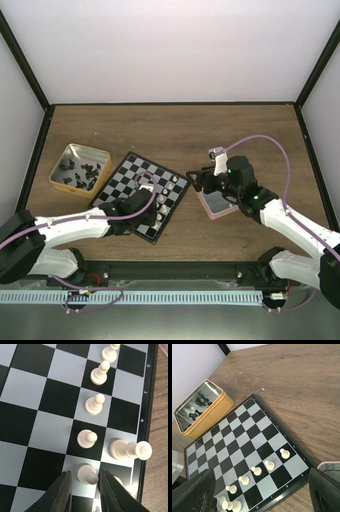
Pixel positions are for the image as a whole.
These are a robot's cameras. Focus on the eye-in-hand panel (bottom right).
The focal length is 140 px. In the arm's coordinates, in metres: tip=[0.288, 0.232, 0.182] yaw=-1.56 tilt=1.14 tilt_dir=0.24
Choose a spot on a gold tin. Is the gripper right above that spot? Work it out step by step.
Gold tin: pixel (206, 424)
Spot straight below the gripper: (308, 506)
Error right in the picture ≈ -0.256 m
Error up in the picture ≈ 0.232 m
Picture right, in the arm's axes = (cos(yaw), sin(yaw)) = (cos(-1.56), sin(-1.56)) = (0.011, -1.000)
Picture up, in the arm's axes = (-sin(yaw), cos(yaw)) = (1.000, 0.011)
Move = error right * picture right + error up * picture up = -0.256 * (0.011, -1.000) + 0.232 * (1.000, 0.011) = (0.229, 0.259) m
Target = tip + move = (0.288, 0.232) + (0.229, 0.259) = (0.517, 0.491) m
Length of the move = sqrt(0.229^2 + 0.259^2) = 0.346 m
Lined up (within 0.02 m)? 0.346 >= 0.02, so no
